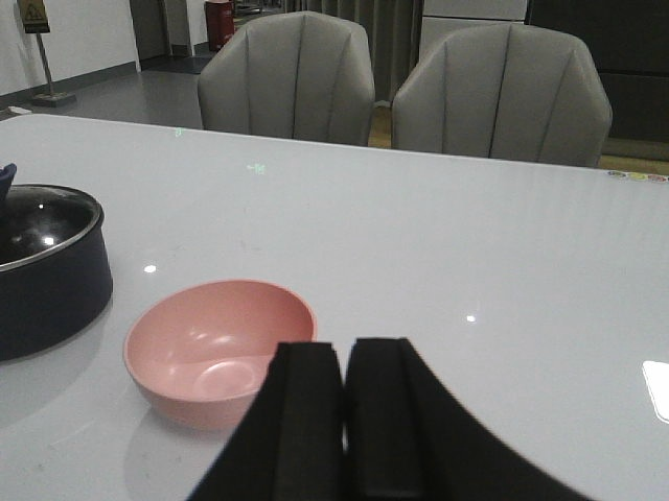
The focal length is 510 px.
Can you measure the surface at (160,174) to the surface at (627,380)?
0.655 m
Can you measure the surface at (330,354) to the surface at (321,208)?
0.584 m
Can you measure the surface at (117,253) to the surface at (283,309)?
0.256 m
